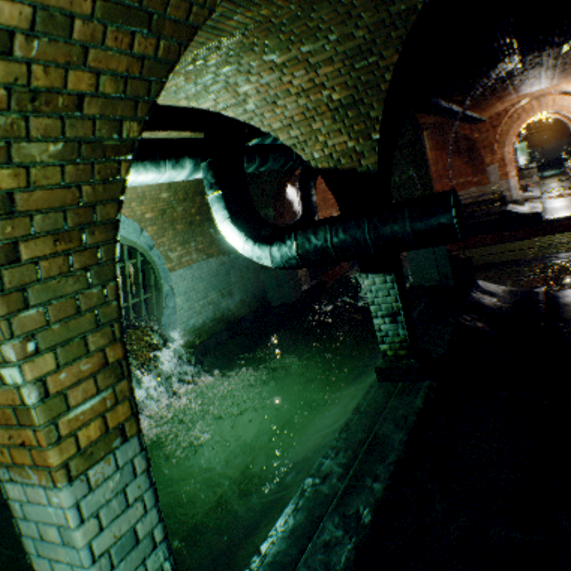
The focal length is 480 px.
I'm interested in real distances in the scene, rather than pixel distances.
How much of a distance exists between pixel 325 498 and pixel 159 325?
538 cm

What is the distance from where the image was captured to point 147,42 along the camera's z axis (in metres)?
2.01

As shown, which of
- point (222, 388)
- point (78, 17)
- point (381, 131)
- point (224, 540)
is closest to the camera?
point (78, 17)

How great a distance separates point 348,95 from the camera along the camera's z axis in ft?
17.5

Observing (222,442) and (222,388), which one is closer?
(222,442)

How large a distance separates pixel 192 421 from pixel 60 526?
598cm

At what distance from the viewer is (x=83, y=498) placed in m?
2.04

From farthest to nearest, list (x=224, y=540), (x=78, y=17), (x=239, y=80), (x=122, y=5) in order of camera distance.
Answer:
(x=239, y=80) → (x=224, y=540) → (x=122, y=5) → (x=78, y=17)

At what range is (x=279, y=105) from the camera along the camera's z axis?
5.57 meters

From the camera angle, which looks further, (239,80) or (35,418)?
(239,80)

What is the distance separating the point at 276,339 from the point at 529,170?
32.9 m

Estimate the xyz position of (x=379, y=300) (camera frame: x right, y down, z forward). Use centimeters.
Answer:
(125, 18, 651)

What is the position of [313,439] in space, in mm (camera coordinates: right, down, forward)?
(337, 1900, 6146)

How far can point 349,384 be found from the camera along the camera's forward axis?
7649 millimetres

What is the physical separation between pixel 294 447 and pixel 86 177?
4.98 m

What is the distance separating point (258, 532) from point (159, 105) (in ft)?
16.9

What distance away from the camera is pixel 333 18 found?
438 cm

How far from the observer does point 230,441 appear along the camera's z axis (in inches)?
283

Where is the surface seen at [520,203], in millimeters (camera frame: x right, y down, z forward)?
(11140, -4003, 23123)

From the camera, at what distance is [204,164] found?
6.67 meters

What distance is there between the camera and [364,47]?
4749 mm

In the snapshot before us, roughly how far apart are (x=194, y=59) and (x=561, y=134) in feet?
171

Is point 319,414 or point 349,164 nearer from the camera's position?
point 349,164
